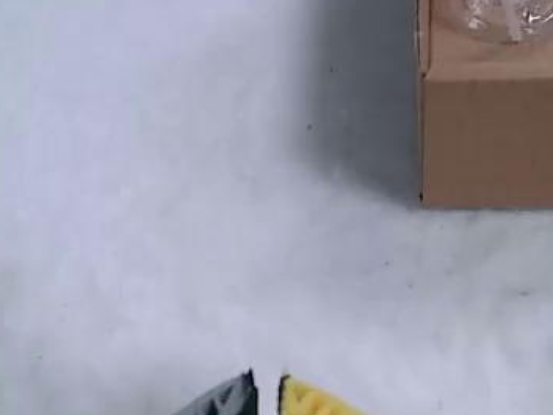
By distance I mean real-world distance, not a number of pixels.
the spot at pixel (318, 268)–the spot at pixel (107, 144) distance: 8.4 cm.
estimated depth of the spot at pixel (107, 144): 23.3 cm.
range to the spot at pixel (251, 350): 18.7 cm.
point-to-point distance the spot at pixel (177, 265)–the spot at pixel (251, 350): 3.5 cm.
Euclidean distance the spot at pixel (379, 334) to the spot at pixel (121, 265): 7.8 cm.
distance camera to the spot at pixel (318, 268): 19.7 cm.
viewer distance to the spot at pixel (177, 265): 20.4 cm.
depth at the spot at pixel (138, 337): 19.4 cm.
